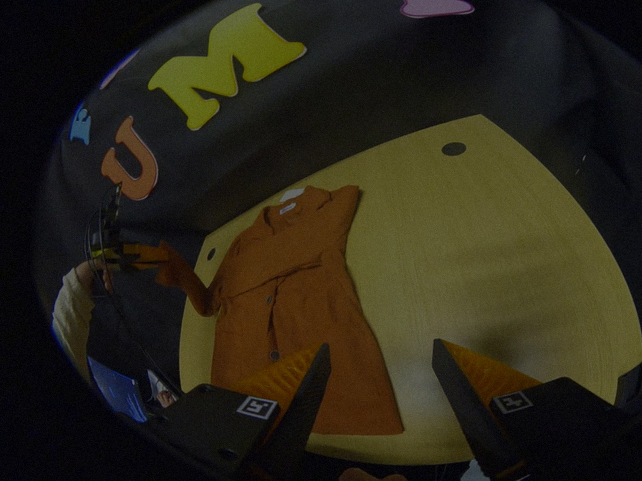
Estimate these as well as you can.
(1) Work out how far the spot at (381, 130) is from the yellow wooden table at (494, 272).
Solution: 48.4 centimetres
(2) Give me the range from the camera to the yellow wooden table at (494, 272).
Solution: 23.7 centimetres
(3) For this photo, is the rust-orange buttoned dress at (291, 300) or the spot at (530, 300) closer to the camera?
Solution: the spot at (530, 300)
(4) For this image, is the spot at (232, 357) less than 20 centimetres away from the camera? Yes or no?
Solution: no
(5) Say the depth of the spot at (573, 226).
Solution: 18.0 centimetres
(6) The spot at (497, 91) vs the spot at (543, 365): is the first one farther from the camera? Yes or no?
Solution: yes
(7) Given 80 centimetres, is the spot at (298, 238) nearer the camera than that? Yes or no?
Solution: yes
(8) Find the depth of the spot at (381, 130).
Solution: 53.2 centimetres
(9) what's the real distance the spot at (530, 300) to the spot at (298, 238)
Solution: 44.3 centimetres
